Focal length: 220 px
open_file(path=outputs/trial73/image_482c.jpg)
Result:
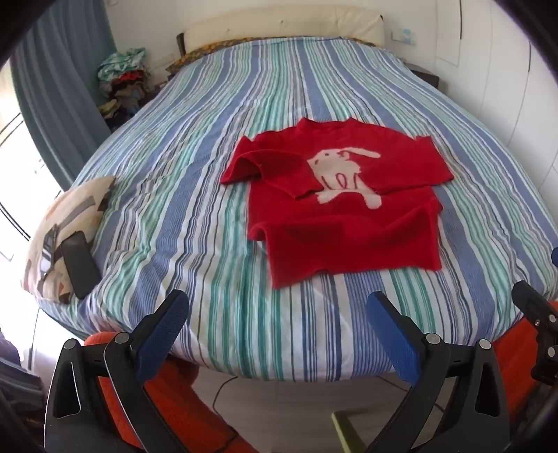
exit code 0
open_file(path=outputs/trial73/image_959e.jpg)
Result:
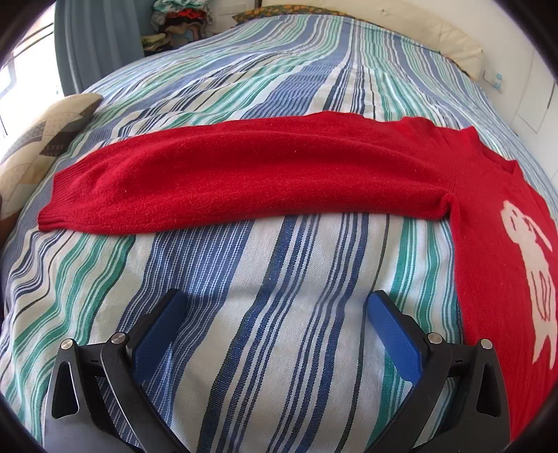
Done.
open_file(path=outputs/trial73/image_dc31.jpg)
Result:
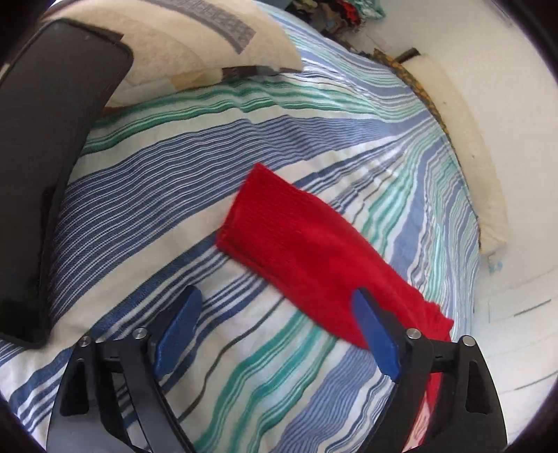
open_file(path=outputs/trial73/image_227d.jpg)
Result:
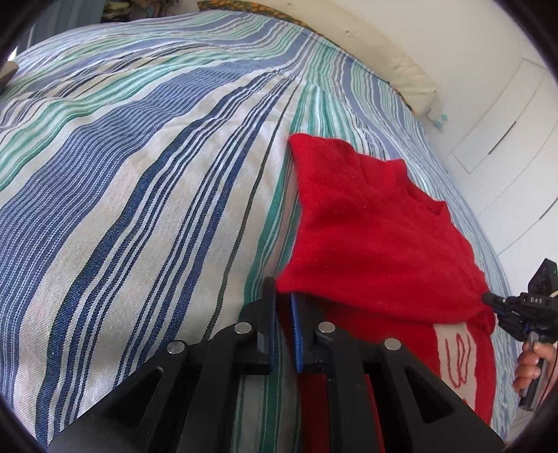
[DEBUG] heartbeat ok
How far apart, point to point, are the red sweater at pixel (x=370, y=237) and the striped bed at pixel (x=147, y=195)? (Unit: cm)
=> approximately 13.4 centimeters
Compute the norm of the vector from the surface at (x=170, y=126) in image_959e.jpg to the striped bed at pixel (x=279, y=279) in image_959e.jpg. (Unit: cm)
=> approximately 17.1 centimeters
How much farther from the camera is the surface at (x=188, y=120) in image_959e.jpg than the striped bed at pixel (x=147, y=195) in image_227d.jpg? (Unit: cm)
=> 8.9 centimeters
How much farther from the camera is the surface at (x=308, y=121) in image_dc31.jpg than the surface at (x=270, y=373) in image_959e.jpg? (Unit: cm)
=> 13.9 centimeters
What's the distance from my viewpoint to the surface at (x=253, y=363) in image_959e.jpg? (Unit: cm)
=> approximately 7.2 centimeters
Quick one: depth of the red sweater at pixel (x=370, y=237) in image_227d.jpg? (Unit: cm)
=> approximately 13.4 centimeters
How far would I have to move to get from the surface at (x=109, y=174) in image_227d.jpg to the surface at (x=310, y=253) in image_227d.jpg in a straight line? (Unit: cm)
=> approximately 11.0 centimeters
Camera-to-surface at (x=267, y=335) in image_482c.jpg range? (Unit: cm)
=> approximately 22.6 centimeters
